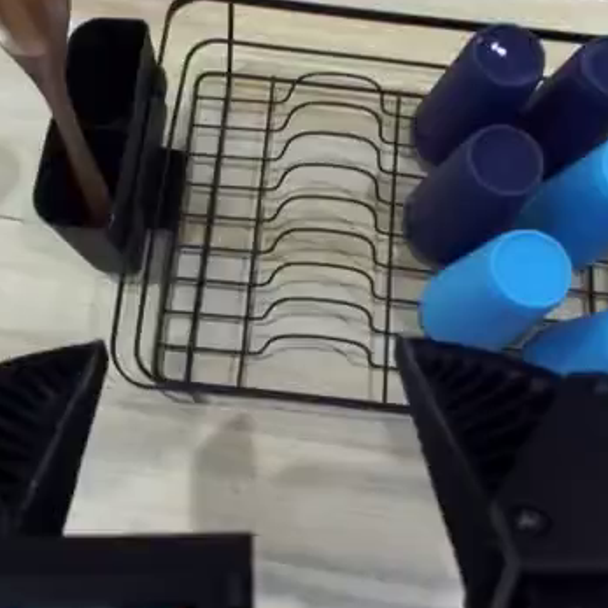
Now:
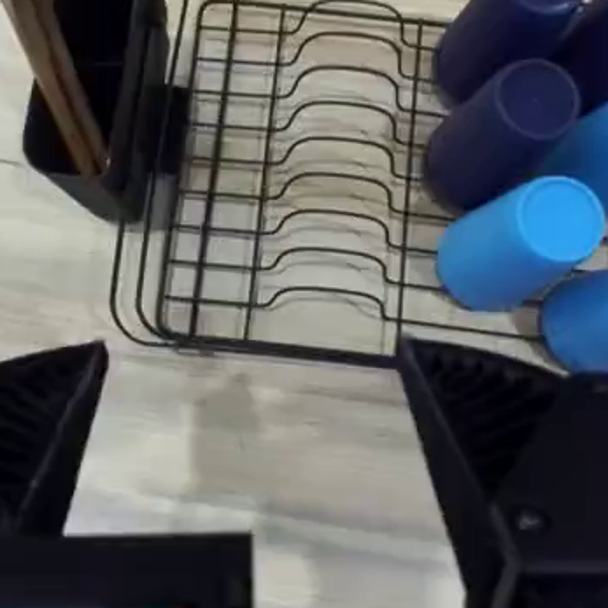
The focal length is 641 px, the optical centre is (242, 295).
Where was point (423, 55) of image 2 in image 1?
[402, 122]
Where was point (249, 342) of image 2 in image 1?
[242, 388]
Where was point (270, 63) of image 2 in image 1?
[261, 129]
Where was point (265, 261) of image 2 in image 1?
[257, 312]
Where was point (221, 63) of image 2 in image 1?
[216, 129]
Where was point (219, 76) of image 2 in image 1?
[214, 140]
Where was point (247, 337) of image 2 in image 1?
[241, 384]
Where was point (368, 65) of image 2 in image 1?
[352, 131]
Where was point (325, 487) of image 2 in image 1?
[317, 532]
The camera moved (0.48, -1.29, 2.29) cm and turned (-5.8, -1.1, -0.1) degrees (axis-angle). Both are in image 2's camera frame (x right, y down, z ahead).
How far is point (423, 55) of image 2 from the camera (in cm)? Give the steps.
In image 1: (402, 122)
Lens distortion: small
Corrected for the turn = (402, 122) rotated by (5.8, 1.1, 0.1) degrees = (421, 49)
Parallax in y = 49 − 55 = -6 px, too small to triangulate
Depth ≈ 52.2 cm
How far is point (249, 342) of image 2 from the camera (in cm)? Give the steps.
In image 1: (242, 388)
Lens distortion: small
Corrected for the turn = (242, 388) rotated by (5.8, 1.1, 0.1) degrees = (254, 323)
Parallax in y = 323 − 342 = -19 px
Pixels from centre = 323 − 295 = 28 px
Depth = (focal length × move down − pixels from centre × move ahead) / parallax = (641 × (-1.29) − 28 × 2.29) / (-19) = (-826.89 − 64.12) / (-19) = -891.01 / (-19) = 46.9 cm
